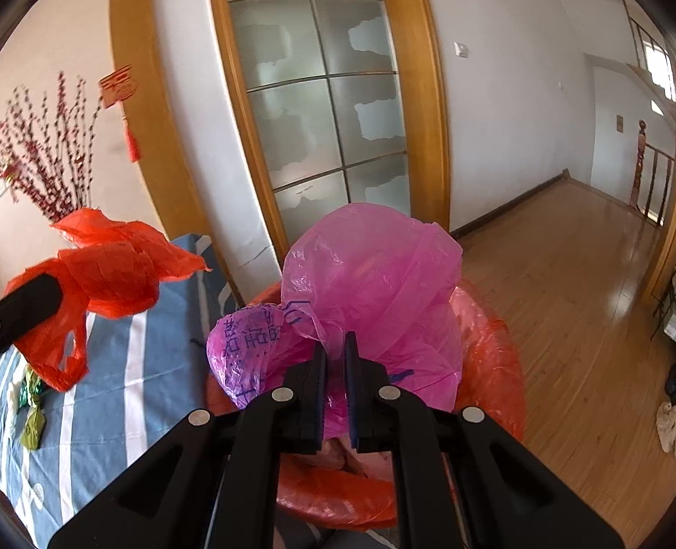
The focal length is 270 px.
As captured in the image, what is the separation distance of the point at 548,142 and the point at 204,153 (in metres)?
2.888

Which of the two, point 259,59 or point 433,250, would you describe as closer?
point 433,250

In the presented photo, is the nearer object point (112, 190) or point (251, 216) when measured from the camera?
point (112, 190)

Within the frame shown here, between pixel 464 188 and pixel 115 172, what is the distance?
1.736 m

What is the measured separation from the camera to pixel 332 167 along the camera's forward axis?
1321 mm

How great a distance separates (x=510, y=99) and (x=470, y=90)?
0.532 metres

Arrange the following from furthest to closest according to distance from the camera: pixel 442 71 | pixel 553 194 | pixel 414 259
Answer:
pixel 553 194 → pixel 442 71 → pixel 414 259

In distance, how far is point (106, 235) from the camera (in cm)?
10.7

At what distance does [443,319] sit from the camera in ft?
0.450

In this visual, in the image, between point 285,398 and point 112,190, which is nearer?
point 285,398

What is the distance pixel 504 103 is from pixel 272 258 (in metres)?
1.794

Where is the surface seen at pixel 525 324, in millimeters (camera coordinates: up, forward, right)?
(-231, 1026, 873)

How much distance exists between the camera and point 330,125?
1.200 metres

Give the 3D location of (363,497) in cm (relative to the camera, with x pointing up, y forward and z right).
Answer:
(-14.0, 12.6, 1.6)

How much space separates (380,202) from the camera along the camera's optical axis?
1580 millimetres

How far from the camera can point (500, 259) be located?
1420 mm

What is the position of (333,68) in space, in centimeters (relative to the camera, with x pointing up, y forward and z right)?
(101.2, 104.5, -2.0)

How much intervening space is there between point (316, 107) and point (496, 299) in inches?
50.76

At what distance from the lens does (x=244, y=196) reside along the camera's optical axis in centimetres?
89.7

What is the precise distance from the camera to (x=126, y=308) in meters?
0.099

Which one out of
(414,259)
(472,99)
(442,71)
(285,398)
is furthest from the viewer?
(472,99)

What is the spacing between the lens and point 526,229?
5.328ft

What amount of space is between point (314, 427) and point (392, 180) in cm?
162.6
